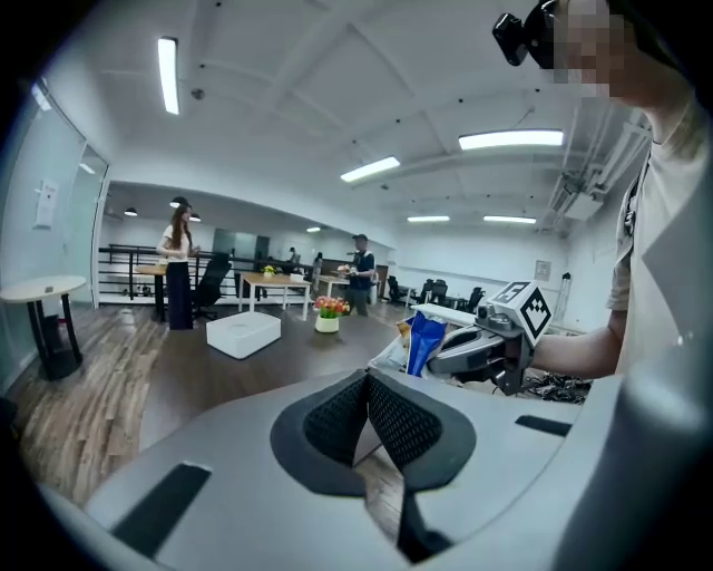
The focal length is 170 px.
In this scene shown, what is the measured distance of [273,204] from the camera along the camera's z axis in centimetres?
335.4

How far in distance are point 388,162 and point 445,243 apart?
4.000 meters

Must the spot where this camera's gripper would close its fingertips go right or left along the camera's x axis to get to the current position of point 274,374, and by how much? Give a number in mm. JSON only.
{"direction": "left", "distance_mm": 306}

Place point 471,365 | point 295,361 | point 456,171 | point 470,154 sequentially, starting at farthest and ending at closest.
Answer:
point 456,171
point 470,154
point 295,361
point 471,365

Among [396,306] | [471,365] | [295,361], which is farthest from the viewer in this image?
[396,306]

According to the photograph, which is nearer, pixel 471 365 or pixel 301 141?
pixel 471 365

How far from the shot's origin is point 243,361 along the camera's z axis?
50.0 centimetres

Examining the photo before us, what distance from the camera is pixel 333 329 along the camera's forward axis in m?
0.942

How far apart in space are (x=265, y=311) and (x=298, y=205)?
2.625 meters

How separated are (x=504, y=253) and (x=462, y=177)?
9.038ft

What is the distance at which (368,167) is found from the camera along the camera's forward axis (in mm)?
2642

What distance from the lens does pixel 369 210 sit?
5.518 meters

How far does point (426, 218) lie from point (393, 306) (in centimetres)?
318.7

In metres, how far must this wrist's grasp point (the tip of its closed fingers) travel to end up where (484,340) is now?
0.175

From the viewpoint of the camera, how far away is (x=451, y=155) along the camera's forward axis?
2594 millimetres

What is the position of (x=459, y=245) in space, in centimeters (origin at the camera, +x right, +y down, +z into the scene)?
(320.7, -135.2, 519.8)

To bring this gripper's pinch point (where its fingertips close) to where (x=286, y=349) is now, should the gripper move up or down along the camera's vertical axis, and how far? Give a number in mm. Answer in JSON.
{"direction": "down", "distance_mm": 223}

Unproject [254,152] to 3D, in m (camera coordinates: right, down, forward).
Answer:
(-2.405, -2.923, 2.719)

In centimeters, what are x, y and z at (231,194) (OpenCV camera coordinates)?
(-271.8, -186.0, 265.7)

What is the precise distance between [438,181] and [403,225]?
2.904m

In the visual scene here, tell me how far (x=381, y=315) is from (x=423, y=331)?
448.2cm

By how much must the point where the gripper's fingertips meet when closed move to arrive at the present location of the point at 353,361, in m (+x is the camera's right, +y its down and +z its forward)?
(-0.052, 0.257, 0.541)

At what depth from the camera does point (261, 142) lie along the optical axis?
270.0cm

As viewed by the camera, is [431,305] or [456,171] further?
[456,171]

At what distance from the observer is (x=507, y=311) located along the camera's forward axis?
0.617ft

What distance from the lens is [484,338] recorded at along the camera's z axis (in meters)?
0.198
